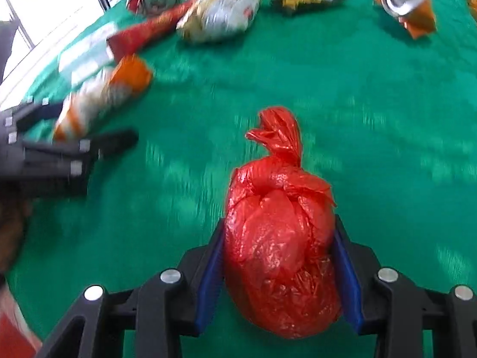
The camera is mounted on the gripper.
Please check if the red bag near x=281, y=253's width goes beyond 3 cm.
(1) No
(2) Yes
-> 2
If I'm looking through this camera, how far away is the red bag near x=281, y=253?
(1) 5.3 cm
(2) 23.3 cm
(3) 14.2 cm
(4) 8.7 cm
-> 4
